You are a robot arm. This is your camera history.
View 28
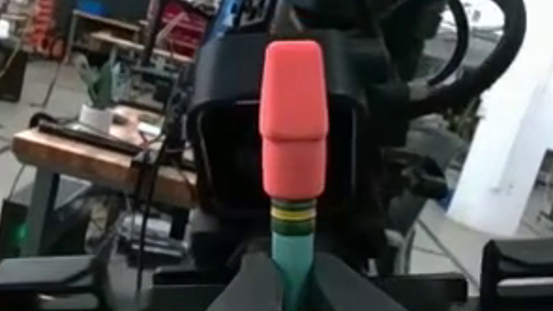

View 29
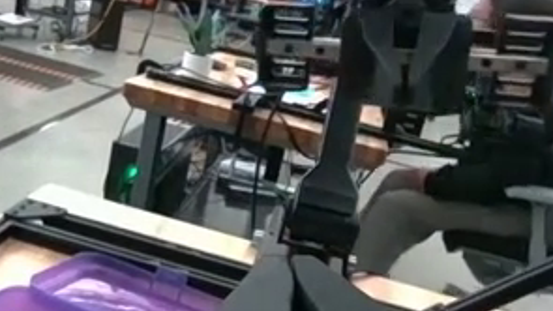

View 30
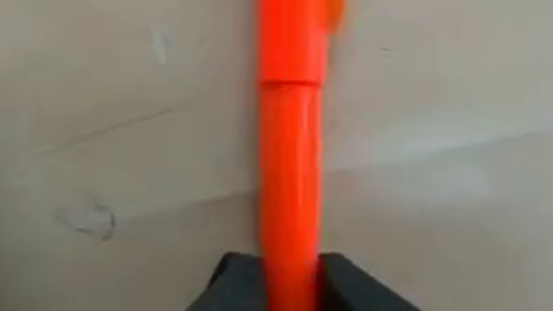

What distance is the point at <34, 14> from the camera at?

Roughly 9.4 cm.

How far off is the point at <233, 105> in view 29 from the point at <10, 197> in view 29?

Somewhere around 147.8 cm.

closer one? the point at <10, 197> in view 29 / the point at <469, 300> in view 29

The point at <469, 300> in view 29, by the look of it.

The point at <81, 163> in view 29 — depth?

Somewhere near 328.1 cm.

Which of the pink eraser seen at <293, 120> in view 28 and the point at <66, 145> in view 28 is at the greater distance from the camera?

The farther one is the point at <66, 145> in view 28.

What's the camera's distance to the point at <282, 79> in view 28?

Somewhere near 9.4 cm.

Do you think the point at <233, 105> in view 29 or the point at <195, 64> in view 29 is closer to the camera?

That would be the point at <233, 105> in view 29.

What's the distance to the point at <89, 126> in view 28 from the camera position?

Approximately 192.7 cm.

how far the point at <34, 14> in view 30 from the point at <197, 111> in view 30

It's about 3.0 cm.

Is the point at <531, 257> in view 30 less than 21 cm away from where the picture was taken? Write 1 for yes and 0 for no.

1

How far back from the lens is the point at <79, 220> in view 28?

The depth is 214.3 cm.

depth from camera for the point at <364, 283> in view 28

8.9 cm.

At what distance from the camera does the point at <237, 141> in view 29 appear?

Its depth is about 179.9 cm.

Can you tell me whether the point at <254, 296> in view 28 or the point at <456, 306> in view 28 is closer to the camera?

Closer: the point at <254, 296> in view 28

